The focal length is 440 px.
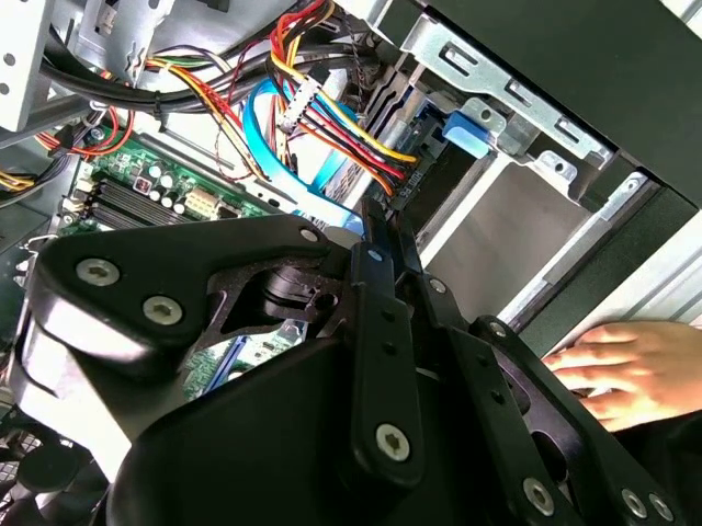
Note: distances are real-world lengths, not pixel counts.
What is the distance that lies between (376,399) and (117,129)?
11.58 inches

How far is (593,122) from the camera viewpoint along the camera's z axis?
0.454 feet

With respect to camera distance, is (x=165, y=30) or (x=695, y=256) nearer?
(x=165, y=30)

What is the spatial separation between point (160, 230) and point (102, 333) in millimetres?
28

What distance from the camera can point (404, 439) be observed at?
0.217 ft

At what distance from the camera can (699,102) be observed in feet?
0.45

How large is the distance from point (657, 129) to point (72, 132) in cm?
28.9

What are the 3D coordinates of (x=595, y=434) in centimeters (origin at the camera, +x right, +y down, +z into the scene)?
(5.3, 3.8, 9.3)

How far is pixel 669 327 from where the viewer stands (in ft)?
1.31

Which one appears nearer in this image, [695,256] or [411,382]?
[411,382]

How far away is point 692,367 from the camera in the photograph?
0.39m

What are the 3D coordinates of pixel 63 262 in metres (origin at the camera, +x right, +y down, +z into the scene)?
(-0.046, 0.000, 0.069)

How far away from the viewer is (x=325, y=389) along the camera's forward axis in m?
0.08

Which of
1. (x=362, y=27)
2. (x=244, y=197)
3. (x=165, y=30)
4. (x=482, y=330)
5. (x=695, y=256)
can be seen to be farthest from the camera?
(x=695, y=256)

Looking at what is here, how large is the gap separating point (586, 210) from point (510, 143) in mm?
41

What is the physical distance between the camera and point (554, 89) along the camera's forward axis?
13.4cm

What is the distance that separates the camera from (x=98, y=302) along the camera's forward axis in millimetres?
66

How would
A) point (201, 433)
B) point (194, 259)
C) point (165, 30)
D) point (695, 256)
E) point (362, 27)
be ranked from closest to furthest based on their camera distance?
1. point (201, 433)
2. point (194, 259)
3. point (362, 27)
4. point (165, 30)
5. point (695, 256)

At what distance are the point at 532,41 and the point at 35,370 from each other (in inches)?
5.76

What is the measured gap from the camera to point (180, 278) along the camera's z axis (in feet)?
0.26

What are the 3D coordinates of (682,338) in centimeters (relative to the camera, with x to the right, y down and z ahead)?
(30.9, 7.2, 39.8)

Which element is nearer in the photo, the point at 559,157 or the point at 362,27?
the point at 559,157

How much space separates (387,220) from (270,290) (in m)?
0.07
